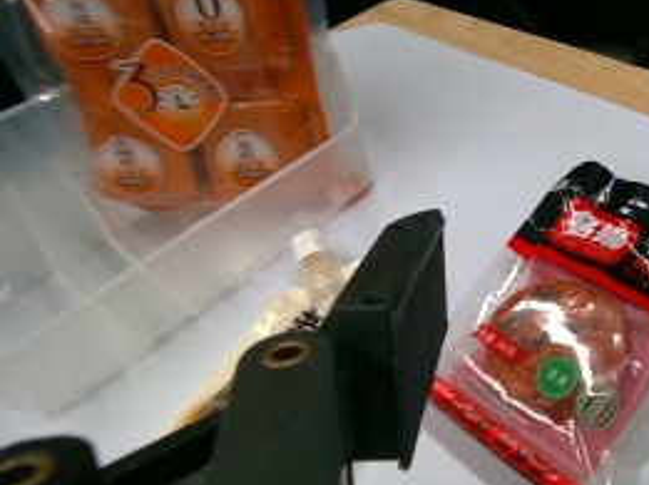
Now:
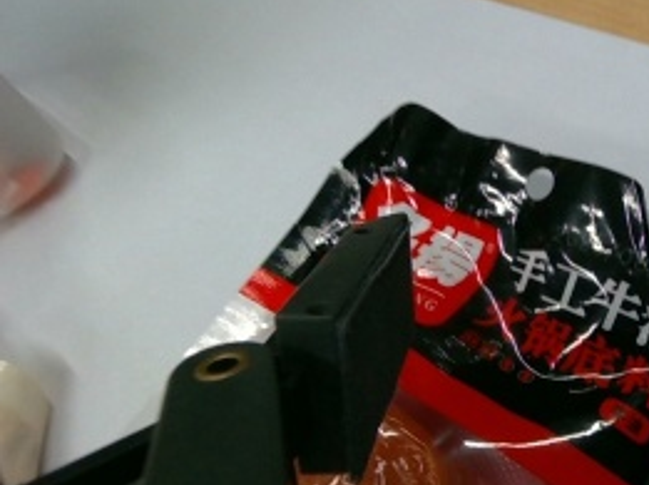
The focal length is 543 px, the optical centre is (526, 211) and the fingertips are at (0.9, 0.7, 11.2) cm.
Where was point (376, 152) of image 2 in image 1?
[571, 184]
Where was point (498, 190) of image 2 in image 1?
[638, 206]
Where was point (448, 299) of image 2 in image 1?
[614, 254]
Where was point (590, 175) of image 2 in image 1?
out of view
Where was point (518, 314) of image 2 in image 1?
out of view
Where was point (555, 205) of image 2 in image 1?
out of view
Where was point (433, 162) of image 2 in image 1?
[604, 191]
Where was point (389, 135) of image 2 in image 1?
[579, 176]
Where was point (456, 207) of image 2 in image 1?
[615, 213]
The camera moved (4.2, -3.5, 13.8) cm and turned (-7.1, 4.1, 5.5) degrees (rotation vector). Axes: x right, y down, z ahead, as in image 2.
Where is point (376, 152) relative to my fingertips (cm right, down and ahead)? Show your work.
Same point in image 1: (571, 184)
Lens distortion: small
With the camera's turn undone = (571, 184) rotated by (7.1, -4.1, -5.5) degrees = (526, 114)
Shift in x = 526 − 376 = 150 px
Pixels from centre = 526 − 526 = 0 px
Depth = (focal length × move right − pixels from centre × move ahead) / shift = (543 × 4.2 − 0 × 13.8) / 150 = (2280.6 − 0) / 150 = 2280.6 / 150 = 15.2 cm
Right of the camera = (x − centre x) × depth / focal length = (376 − 526) × 15.2 / 543 = -4.2 cm
Down from the camera = (y − centre y) × depth / focal length = (152 − 211) × 15.2 / 543 = -1.7 cm
Offset = (right, down, depth) − fingertips = (-4.2, -1.7, 15.2) − (0.9, 0.7, 11.2) = (-5.1, -2.4, 4.0) cm
Between the fingers? no
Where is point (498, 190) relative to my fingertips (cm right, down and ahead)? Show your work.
Same point in image 1: (638, 206)
Lens distortion: small
With the camera's turn undone = (638, 206) rotated by (7.1, -4.1, -5.5) degrees = (595, 130)
Shift in x = 595 − 498 = 97 px
Pixels from centre = 595 − 526 = 69 px
Depth = (focal length × move right − pixels from centre × move ahead) / shift = (543 × 4.2 − 69 × 13.8) / 97 = (2280.6 − 952.2) / 97 = 1328.4 / 97 = 13.7 cm
Right of the camera = (x − centre x) × depth / focal length = (498 − 526) × 13.7 / 543 = -0.7 cm
Down from the camera = (y − centre y) × depth / focal length = (190 − 211) × 13.7 / 543 = -0.5 cm
Offset = (right, down, depth) − fingertips = (-0.7, -0.5, 13.7) − (0.9, 0.7, 11.2) = (-1.6, -1.2, 2.5) cm
Between the fingers? no
